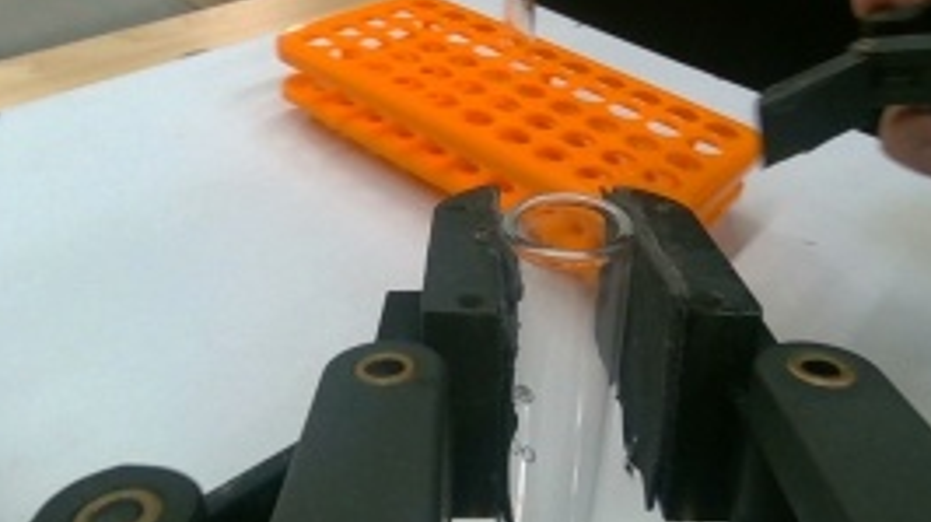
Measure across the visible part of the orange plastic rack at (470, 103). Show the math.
Actual span ≈ 24.6 cm
Edges: (292, 32), (719, 209)
Span in pixels = √((719 − 292)² + (209 − 32)²) = 462 px
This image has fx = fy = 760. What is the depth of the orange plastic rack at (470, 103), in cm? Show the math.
Depth = focal length × actual span ÷ span in pixels = 760 × 24.6 ÷ 462 = 40.5 cm
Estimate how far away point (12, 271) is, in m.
0.313
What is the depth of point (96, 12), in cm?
205.3
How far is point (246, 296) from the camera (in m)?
0.319
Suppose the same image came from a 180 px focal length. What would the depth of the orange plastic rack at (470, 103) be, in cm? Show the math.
Depth = focal length × actual span ÷ span in pixels = 180 × 24.6 ÷ 462 = 9.6 cm
